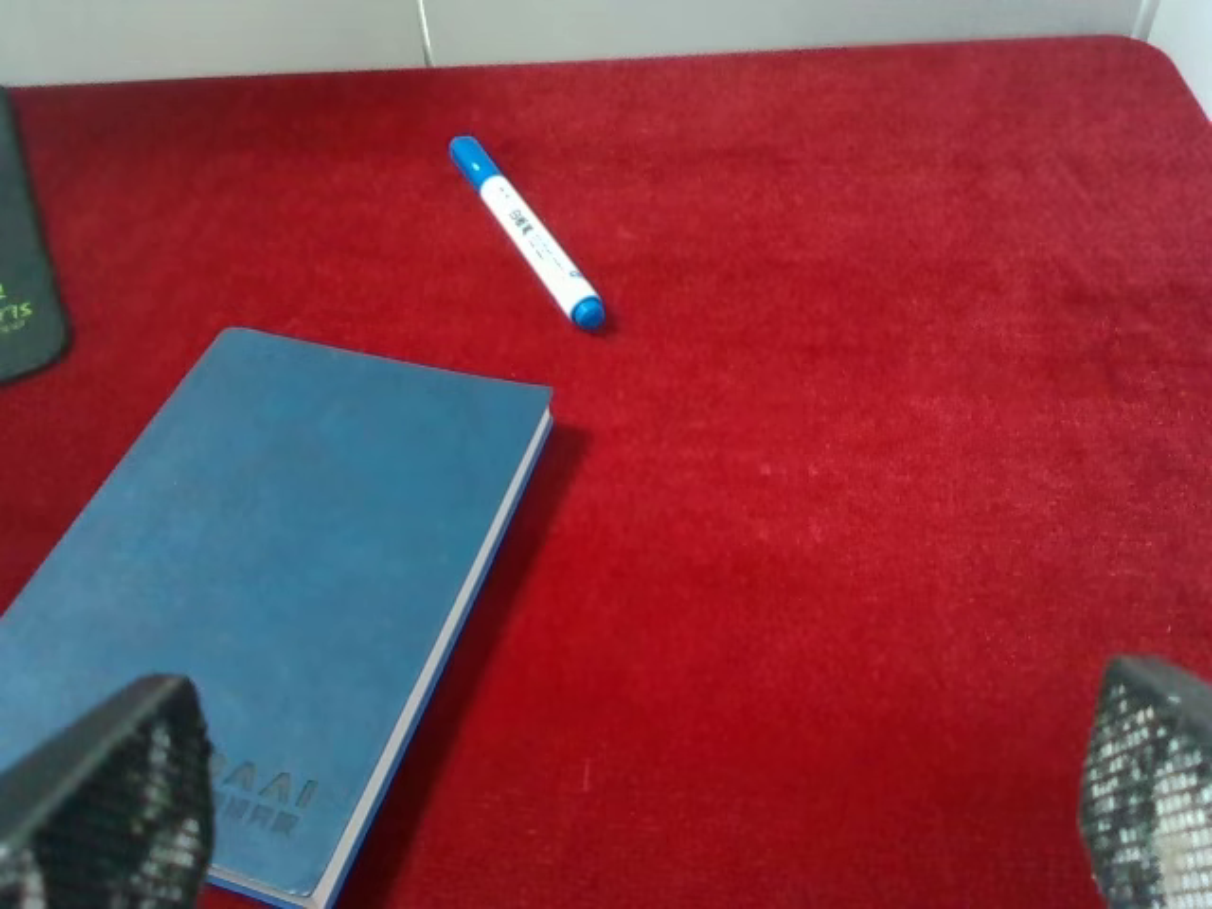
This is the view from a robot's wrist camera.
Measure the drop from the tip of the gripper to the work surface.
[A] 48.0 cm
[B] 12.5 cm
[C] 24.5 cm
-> C
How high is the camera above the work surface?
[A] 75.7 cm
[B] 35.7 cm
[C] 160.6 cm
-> B
